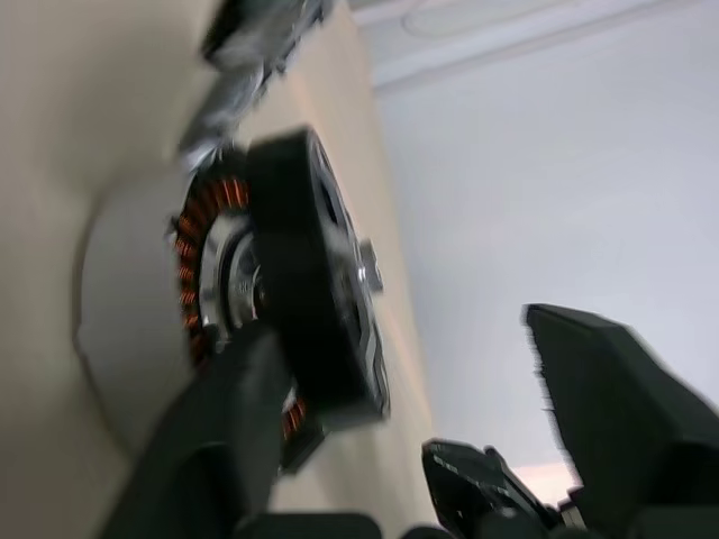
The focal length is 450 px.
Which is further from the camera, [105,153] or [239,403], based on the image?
[105,153]

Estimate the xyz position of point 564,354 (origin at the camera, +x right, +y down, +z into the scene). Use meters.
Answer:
(0.043, 0.017, 0.092)

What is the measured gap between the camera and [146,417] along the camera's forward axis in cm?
8.9

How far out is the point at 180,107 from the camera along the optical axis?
13.7 centimetres

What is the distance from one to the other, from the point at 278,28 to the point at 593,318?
0.093m

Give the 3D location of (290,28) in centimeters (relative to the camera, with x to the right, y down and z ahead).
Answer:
(-1.6, -5.5, 9.9)

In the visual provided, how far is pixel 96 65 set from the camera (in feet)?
0.346

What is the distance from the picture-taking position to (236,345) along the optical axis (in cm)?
8.7

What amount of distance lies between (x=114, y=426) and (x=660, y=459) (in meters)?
0.096

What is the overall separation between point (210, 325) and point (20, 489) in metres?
0.042

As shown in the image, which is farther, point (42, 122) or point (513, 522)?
point (42, 122)

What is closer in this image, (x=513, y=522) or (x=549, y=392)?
(x=513, y=522)

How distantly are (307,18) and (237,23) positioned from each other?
0.052ft

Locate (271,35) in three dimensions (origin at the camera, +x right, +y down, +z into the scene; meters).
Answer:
(-0.020, -0.053, 0.099)

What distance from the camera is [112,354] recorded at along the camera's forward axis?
0.087m

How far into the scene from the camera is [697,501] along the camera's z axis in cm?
6.2

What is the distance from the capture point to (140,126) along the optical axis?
0.385ft

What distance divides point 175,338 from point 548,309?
83 millimetres

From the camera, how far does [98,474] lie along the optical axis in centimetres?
8.4

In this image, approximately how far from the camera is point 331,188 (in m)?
0.122

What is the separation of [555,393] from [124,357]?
8.9 centimetres
